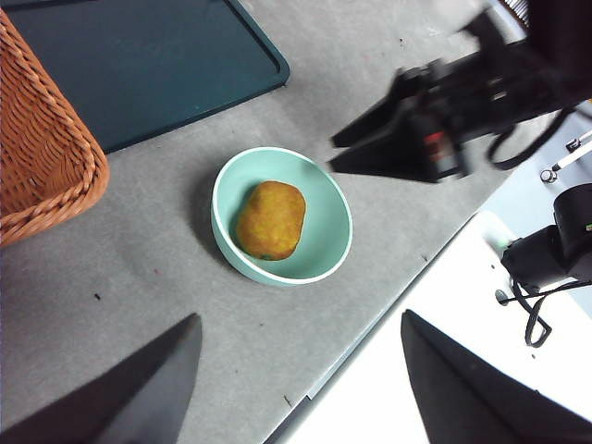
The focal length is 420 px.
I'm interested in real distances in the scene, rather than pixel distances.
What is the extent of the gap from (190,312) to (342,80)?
13.73 inches

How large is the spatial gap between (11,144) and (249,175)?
0.574 feet

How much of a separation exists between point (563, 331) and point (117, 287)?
0.50m

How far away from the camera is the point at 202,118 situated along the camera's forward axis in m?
0.40

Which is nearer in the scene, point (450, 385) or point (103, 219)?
point (450, 385)

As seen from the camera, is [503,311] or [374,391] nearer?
[374,391]

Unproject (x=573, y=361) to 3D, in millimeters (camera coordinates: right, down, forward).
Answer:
(317, 163, 494)

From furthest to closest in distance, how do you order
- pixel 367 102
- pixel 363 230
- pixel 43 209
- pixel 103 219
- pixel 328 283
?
1. pixel 367 102
2. pixel 363 230
3. pixel 328 283
4. pixel 103 219
5. pixel 43 209

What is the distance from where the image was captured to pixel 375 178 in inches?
18.76

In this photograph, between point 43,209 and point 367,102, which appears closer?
point 43,209

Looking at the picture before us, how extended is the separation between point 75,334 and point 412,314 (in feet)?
0.81

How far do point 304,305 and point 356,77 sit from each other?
32.1 cm

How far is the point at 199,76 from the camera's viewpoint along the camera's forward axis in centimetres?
41.8

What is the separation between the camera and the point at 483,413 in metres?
0.08

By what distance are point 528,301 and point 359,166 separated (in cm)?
30.2

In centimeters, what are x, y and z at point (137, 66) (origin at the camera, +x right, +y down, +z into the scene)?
(-15.3, -14.5, 39.0)

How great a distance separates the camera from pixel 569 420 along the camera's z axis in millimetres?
70

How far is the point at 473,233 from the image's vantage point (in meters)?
0.51

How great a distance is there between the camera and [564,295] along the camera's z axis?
540 millimetres

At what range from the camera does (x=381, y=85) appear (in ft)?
1.84

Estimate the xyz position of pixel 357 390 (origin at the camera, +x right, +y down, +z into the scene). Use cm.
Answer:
(4.5, 14.1, 35.4)

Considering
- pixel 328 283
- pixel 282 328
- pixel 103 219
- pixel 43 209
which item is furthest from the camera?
pixel 328 283

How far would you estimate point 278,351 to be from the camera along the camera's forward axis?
1.104ft
